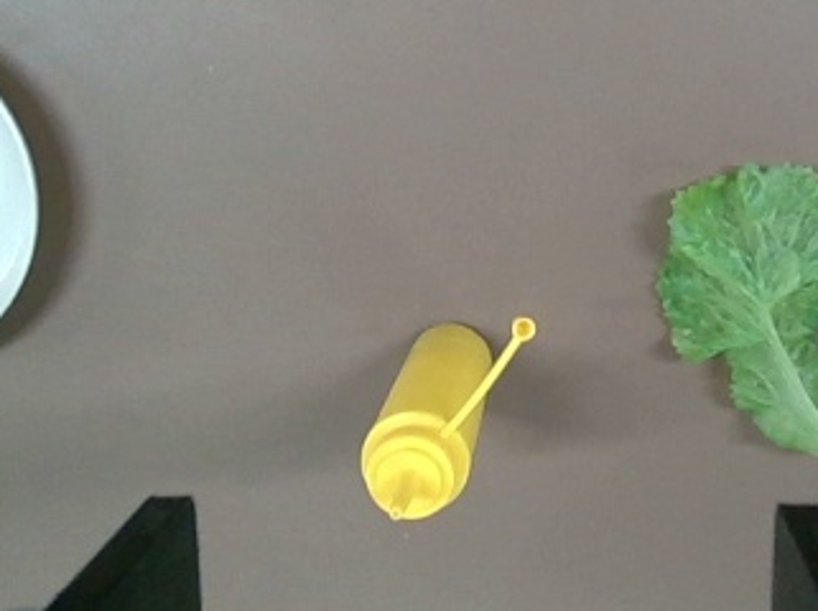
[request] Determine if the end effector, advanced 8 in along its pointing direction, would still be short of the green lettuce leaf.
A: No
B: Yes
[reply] B: Yes
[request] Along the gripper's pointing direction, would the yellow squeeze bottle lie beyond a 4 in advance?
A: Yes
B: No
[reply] A: Yes
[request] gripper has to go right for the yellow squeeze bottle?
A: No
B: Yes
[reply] A: No
